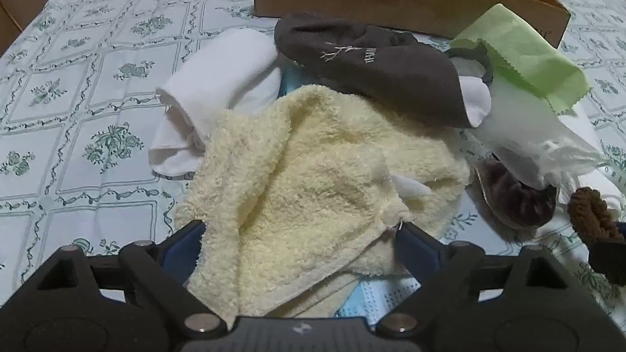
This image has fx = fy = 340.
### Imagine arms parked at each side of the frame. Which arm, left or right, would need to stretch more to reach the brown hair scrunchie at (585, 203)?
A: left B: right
A: left

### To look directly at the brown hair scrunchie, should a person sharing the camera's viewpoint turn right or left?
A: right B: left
A: right

